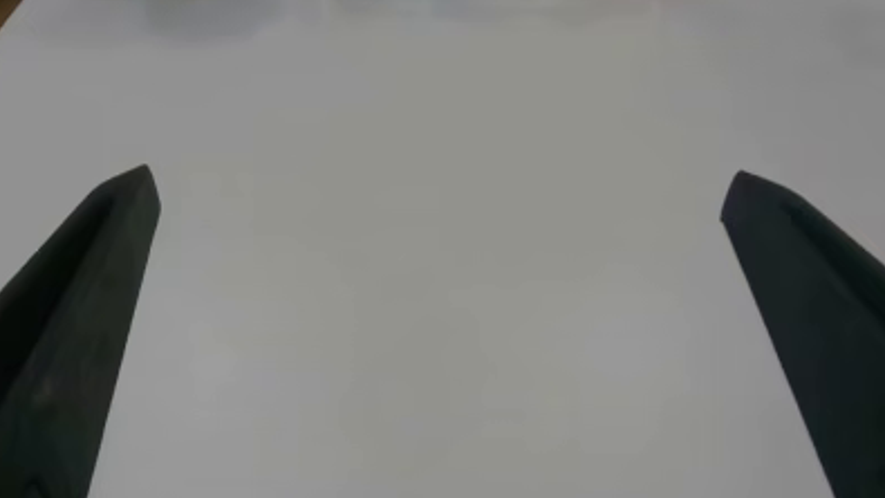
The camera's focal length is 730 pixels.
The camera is 0.225 m above the table.
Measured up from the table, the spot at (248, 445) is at 0.000 m.
